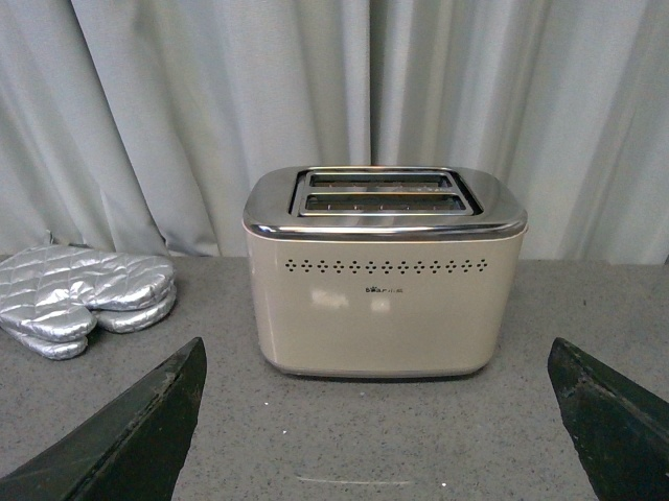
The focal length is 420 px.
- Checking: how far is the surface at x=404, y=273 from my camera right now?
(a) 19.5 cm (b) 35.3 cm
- b
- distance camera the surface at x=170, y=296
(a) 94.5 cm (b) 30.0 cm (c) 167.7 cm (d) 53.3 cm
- d
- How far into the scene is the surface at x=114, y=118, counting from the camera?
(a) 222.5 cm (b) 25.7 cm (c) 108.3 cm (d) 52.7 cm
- d
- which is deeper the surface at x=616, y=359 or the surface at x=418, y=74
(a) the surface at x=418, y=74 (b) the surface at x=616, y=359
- a
